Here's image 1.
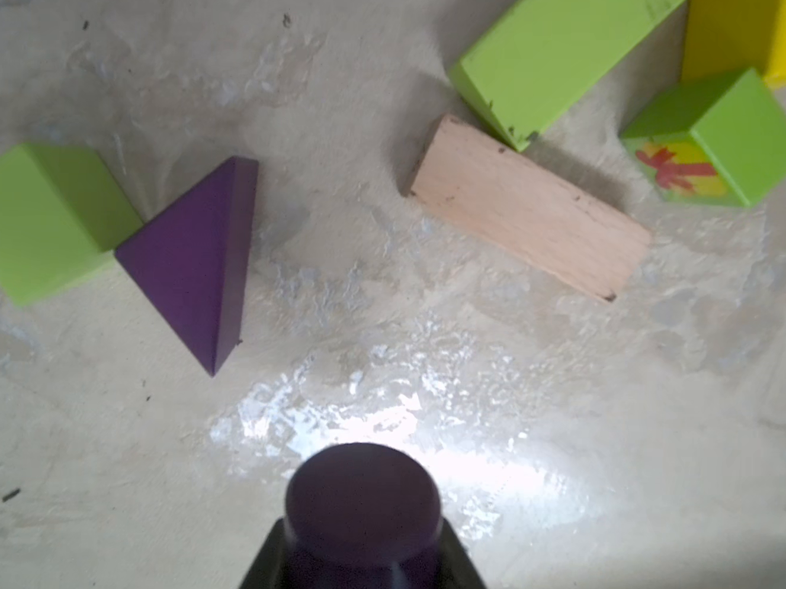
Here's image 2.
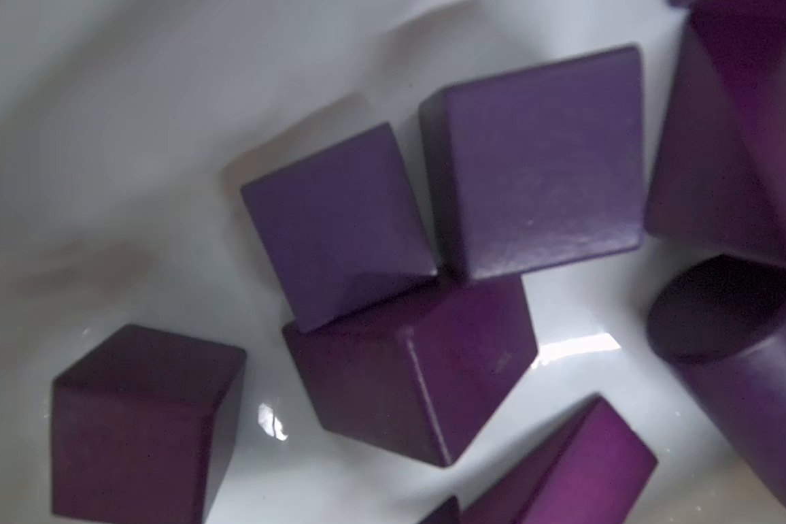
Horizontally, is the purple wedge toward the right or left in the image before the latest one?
left
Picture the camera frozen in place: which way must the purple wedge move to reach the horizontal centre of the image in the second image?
left
